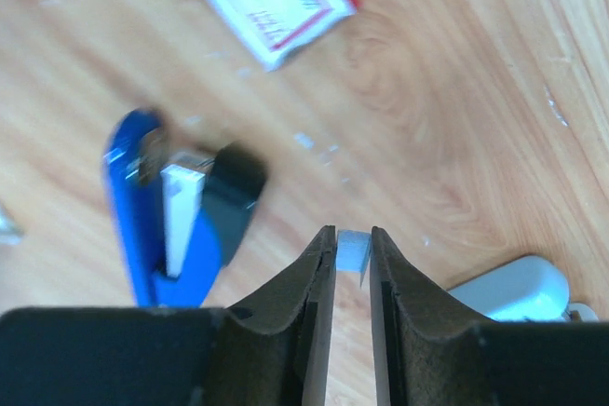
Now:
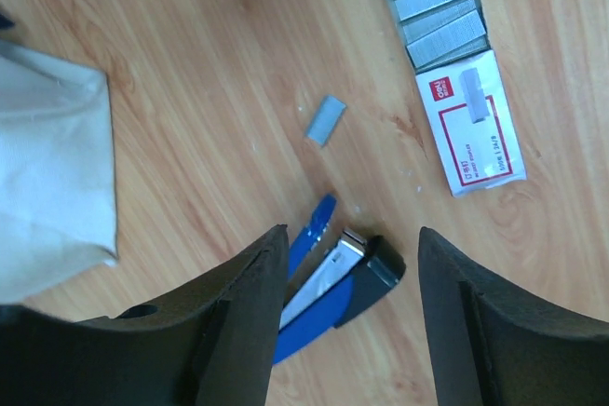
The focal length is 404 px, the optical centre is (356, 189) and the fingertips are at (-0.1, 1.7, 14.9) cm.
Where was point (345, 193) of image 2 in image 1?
[170, 103]
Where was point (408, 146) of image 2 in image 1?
[197, 14]
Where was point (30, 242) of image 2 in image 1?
out of view
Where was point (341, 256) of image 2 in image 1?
[182, 186]
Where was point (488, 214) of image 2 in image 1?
[342, 82]
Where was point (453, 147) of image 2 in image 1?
out of view
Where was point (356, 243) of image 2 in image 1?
[190, 164]
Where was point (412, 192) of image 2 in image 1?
[236, 79]
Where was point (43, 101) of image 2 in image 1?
out of view
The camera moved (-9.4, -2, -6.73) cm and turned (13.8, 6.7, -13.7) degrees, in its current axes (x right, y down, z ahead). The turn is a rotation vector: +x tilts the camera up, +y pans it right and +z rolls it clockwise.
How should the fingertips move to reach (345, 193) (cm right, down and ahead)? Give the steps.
Match in image 1: (170, 103)
Lens distortion: small
With the camera's turn undone = (170, 103) rotated by (-13.8, -6.7, 13.7) degrees = (133, 151)
Disparity in x = 133 - 345 = -212 px
Pixels from centre = 133 - 356 = -223 px
Depth = (focal length * move right - pixels from centre * move ahead) / disparity = (404 * (-9.4) - (-223) * (-6.73)) / (-212) = (-3797.6 - 1500.79) / (-212) = -5298.39 / (-212) = 25.0 cm
Right of the camera = (x - centre x) * depth / focal length = (345 - 356) * 25.0 / 404 = -0.7 cm
Down from the camera = (y - centre y) * depth / focal length = (193 - 189) * 25.0 / 404 = 0.2 cm
Offset = (right, down, depth) - fingertips = (-0.7, 0.2, 25.0) - (-0.1, 1.7, 14.9) = (-0.6, -1.5, 10.1) cm
Between the fingers? no
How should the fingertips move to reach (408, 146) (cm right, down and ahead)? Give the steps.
Match in image 1: (197, 14)
Lens distortion: small
With the camera's turn undone = (197, 14) rotated by (-13.8, -6.7, 13.7) degrees = (190, 78)
Disparity in x = 190 - 408 = -218 px
Pixels from centre = 190 - 356 = -166 px
Depth = (focal length * move right - pixels from centre * move ahead) / disparity = (404 * (-9.4) - (-166) * (-6.73)) / (-218) = (-3797.6 - 1117.18) / (-218) = -4914.78 / (-218) = 22.5 cm
Right of the camera = (x - centre x) * depth / focal length = (408 - 356) * 22.5 / 404 = 2.9 cm
Down from the camera = (y - centre y) * depth / focal length = (146 - 189) * 22.5 / 404 = -2.4 cm
Offset = (right, down, depth) - fingertips = (2.9, -2.4, 22.5) - (-0.1, 1.7, 14.9) = (3.0, -4.1, 7.6) cm
Between the fingers? no
